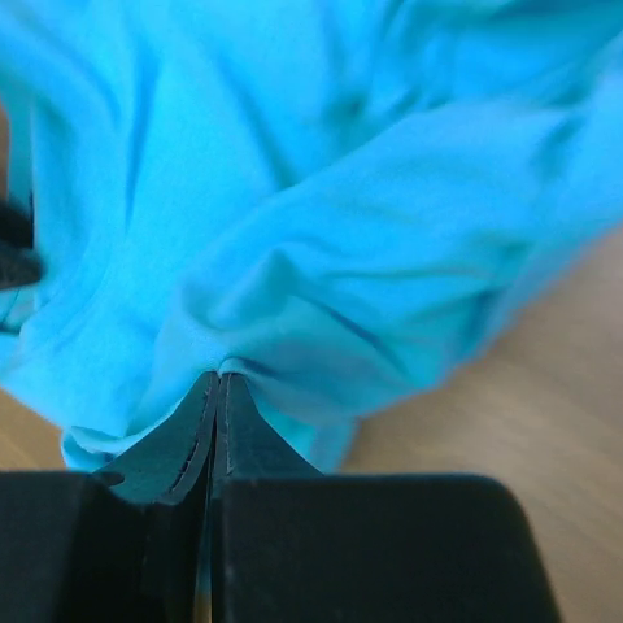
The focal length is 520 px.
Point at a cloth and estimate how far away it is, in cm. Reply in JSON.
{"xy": [310, 197], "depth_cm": 20.5}
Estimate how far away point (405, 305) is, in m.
0.197
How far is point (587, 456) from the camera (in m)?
0.200
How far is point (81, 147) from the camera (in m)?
0.264
